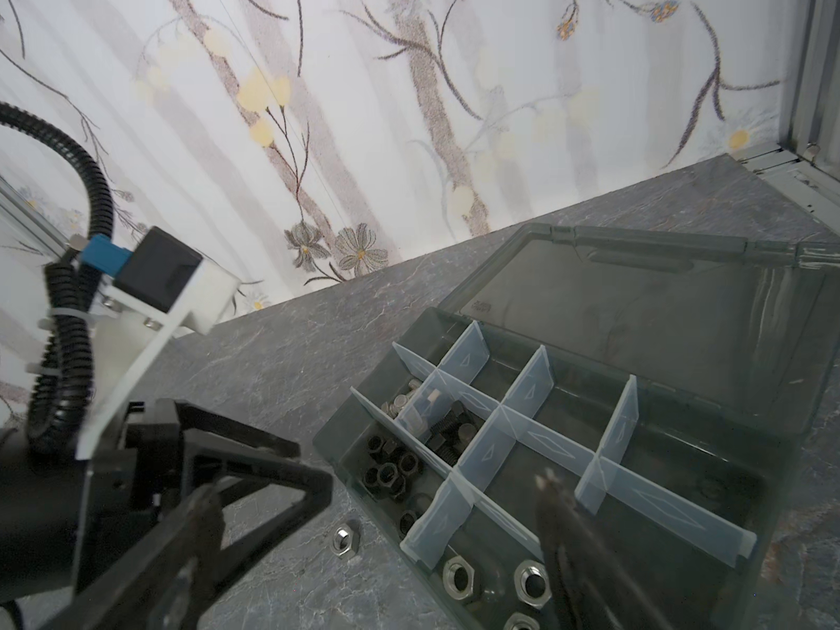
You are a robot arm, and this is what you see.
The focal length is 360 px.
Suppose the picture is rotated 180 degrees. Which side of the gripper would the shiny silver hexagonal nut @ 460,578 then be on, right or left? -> left
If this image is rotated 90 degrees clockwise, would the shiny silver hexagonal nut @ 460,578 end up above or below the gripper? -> below
